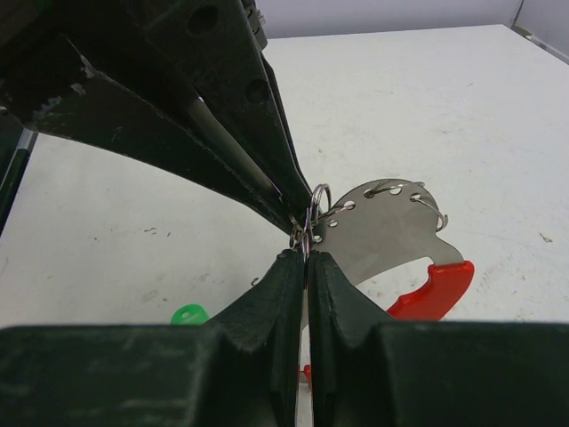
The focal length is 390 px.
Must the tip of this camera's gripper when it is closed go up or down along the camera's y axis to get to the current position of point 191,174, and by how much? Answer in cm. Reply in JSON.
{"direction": "up", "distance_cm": 3.1}

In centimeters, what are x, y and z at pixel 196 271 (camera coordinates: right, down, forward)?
(-6.2, 4.2, 28.2)

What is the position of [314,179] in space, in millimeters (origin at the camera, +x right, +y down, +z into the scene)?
(28, -31, 354)

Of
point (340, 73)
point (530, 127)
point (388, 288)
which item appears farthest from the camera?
point (340, 73)

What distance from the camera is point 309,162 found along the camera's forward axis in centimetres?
37.2

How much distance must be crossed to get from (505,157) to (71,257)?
1.319 ft

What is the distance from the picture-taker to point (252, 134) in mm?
126

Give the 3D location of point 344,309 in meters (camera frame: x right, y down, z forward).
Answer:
(0.014, 0.021, 0.086)

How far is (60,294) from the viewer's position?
269 mm

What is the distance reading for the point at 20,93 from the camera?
0.08m

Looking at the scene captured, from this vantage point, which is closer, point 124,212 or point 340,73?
point 124,212

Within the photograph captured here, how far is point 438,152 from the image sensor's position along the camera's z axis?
0.38 meters

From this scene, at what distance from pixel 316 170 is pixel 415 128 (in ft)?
0.45

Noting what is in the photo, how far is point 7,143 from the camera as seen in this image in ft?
1.23

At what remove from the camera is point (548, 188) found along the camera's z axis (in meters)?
0.35

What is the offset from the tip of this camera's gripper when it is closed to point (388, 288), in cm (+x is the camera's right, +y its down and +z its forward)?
(6.6, 3.5, 12.0)

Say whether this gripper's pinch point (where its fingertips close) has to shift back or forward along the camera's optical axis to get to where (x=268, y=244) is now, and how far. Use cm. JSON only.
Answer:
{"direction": "forward", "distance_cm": 15.0}

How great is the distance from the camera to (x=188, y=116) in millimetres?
118

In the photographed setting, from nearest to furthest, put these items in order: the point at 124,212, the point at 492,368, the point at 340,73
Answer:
the point at 492,368 < the point at 124,212 < the point at 340,73

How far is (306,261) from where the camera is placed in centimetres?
14.0

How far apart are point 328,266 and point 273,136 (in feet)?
0.15

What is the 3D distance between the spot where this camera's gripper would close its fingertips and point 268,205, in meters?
0.03

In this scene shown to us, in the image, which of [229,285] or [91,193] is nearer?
[229,285]

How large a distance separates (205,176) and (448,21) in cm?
67.7

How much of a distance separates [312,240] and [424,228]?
44 millimetres

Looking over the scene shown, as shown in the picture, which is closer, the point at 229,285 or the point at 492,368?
the point at 492,368

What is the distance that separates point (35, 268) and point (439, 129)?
394 millimetres
